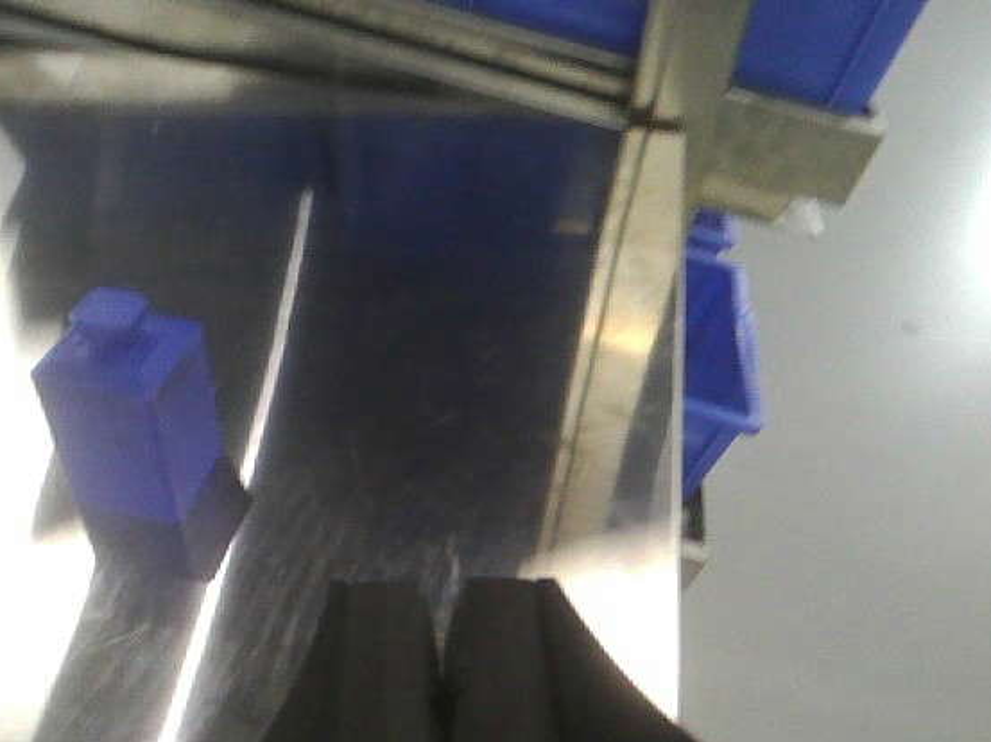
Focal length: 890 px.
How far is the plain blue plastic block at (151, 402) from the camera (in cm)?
32.2
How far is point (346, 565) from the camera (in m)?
0.340
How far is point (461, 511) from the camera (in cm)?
36.4
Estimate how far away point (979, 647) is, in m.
1.298
